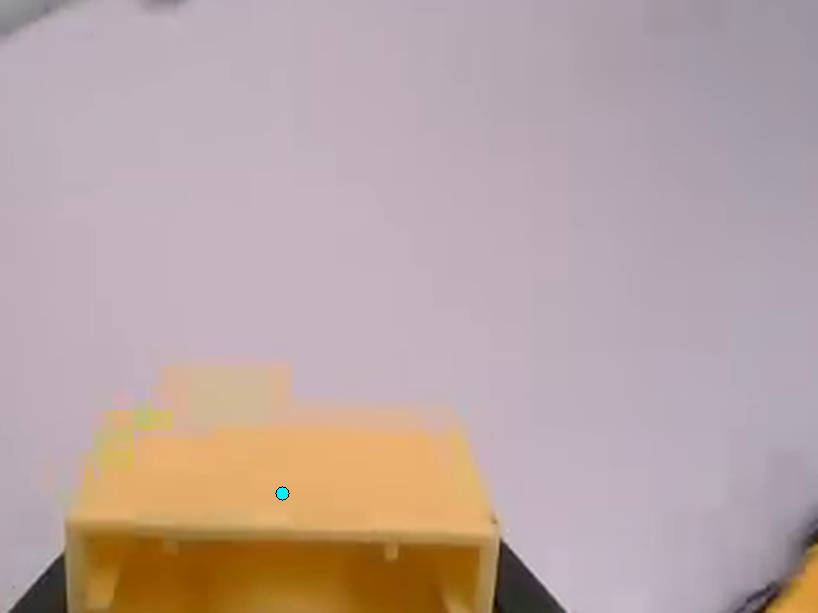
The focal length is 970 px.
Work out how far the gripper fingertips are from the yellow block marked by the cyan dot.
approx 0.027 metres

